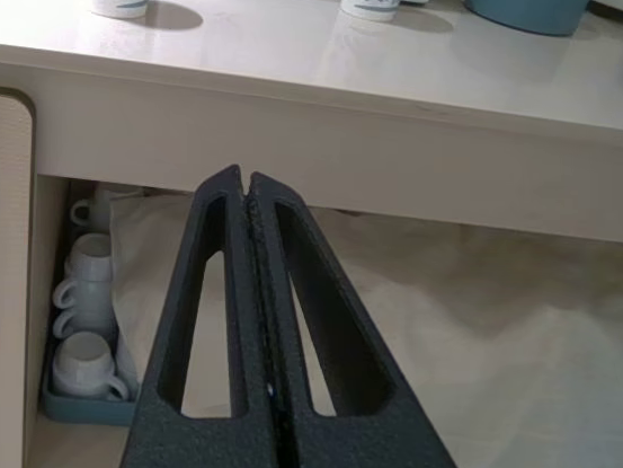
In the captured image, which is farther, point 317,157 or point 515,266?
point 515,266

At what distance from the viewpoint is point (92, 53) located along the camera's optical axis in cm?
50.8

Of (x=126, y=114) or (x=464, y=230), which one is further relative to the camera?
(x=464, y=230)

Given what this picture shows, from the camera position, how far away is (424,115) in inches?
22.70

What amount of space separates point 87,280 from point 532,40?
21.17 inches

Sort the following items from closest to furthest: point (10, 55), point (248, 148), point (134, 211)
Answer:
point (10, 55)
point (248, 148)
point (134, 211)

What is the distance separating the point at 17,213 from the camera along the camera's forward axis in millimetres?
556

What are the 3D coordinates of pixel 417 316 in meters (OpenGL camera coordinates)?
(0.114, -0.090, -0.859)

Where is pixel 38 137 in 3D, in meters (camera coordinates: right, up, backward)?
(-0.207, 0.075, -0.538)

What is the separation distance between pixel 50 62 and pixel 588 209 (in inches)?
17.76

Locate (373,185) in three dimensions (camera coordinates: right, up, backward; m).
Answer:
(0.047, 0.040, -0.612)

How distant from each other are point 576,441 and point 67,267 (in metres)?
0.628

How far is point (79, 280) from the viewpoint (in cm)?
83.5

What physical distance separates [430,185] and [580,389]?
16.68 inches

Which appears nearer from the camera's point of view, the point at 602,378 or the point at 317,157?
the point at 317,157

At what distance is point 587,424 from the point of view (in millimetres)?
929

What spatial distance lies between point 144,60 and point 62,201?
35.8cm

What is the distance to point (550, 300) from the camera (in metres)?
0.902

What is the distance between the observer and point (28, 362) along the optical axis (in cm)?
66.9

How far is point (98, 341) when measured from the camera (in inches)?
33.55

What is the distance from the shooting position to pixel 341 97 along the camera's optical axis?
0.558 metres

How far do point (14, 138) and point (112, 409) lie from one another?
1.395ft

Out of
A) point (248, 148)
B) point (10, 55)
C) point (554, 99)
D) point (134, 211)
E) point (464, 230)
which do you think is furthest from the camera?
point (464, 230)
